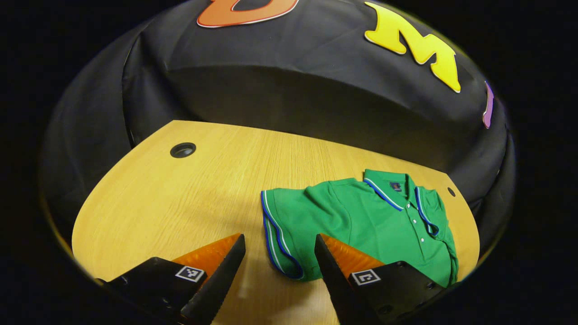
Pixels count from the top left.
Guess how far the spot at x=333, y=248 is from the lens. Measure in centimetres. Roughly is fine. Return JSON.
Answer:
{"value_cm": 10}
